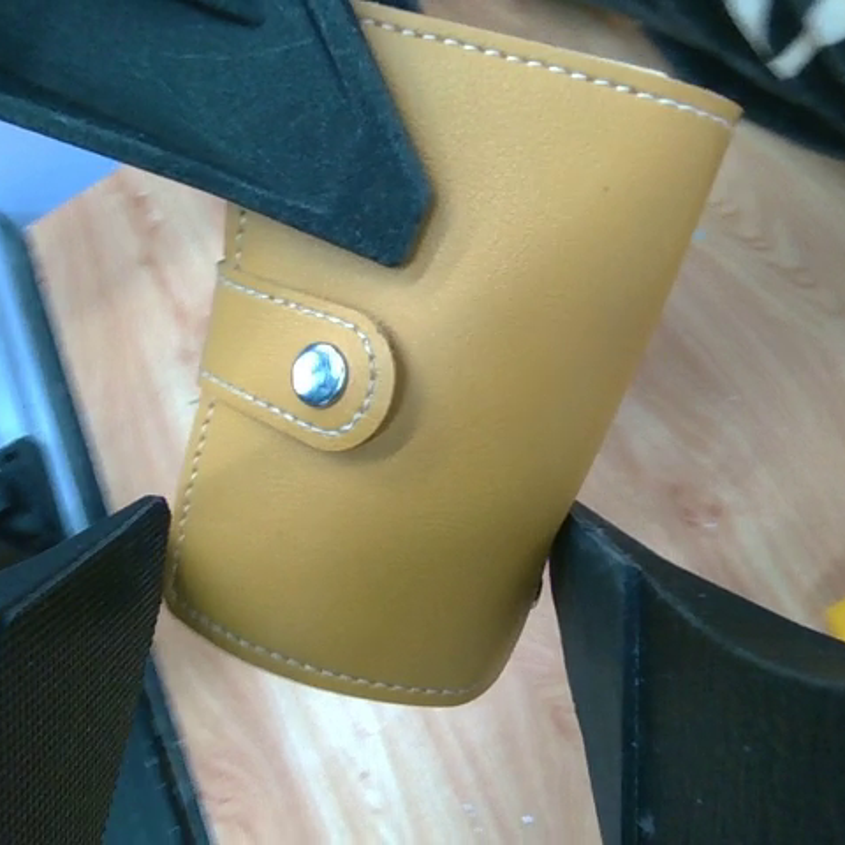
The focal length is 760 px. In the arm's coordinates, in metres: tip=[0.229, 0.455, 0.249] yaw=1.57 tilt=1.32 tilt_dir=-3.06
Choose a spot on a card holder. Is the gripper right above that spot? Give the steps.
Card holder: pixel (442, 352)
Going straight down, the gripper lands at: (358, 517)
Error right in the picture ≈ 0.026 m
Error up in the picture ≈ 0.009 m
Picture right, in the arm's axes = (cos(yaw), sin(yaw)) = (cos(1.57), sin(1.57)) = (0.001, 1.000)
Picture up, in the arm's axes = (-sin(yaw), cos(yaw)) = (-1.000, 0.001)
Move = error right × picture right + error up × picture up = 0.026 × (0.001, 1.000) + 0.009 × (-1.000, 0.001) = (-0.009, 0.026) m
Target = tip + move = (0.229, 0.455) + (-0.009, 0.026) = (0.220, 0.481) m
Distance to move = √((-0.009)² + 0.026²) = 0.028 m
Lined up (within 0.02 m)? 0.028 ≥ 0.02, so no
